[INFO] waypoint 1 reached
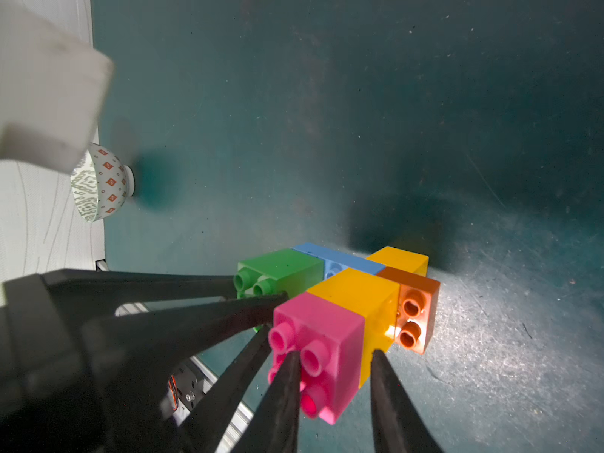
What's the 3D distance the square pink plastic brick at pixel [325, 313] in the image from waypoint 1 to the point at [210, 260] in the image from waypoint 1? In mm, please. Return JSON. {"value_mm": 265}
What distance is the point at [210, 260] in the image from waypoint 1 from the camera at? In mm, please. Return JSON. {"value_mm": 334}
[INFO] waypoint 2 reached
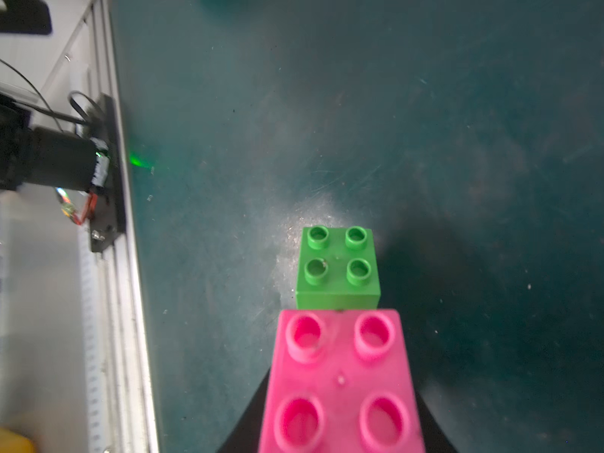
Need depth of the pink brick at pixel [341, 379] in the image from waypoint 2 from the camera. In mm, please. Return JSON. {"value_mm": 63}
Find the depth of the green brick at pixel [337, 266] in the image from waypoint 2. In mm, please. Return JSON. {"value_mm": 93}
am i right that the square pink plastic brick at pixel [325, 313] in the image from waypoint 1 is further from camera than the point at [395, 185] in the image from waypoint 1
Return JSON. {"value": false}
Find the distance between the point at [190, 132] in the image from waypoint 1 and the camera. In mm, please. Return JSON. {"value_mm": 329}
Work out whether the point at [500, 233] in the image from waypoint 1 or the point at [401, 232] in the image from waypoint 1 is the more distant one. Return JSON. {"value": "point at [401, 232] in the image from waypoint 1"}
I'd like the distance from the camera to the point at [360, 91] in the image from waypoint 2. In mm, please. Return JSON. {"value_mm": 166}
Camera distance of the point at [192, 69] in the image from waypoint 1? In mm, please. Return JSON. {"value_mm": 312}
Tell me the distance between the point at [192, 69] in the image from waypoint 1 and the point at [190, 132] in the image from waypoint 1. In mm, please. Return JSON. {"value_mm": 67}
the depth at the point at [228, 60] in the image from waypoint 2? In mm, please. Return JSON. {"value_mm": 246}
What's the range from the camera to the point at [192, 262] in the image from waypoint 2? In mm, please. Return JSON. {"value_mm": 246}
